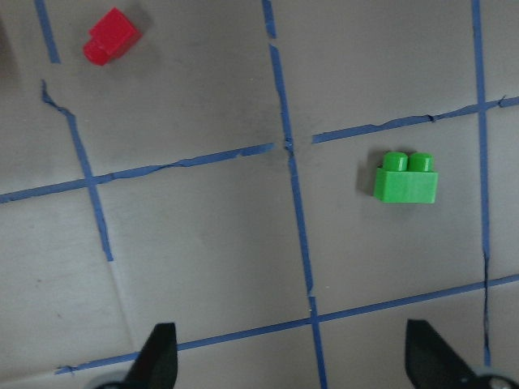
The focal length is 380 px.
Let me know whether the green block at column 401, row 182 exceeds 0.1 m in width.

Nope.

